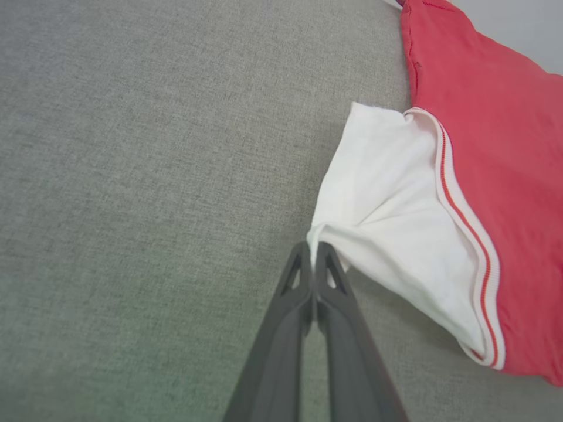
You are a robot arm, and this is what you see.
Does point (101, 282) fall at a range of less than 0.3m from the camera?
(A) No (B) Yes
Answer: B
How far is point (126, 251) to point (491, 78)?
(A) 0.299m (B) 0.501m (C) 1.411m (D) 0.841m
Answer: A
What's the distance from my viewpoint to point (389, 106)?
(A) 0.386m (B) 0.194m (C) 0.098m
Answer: B
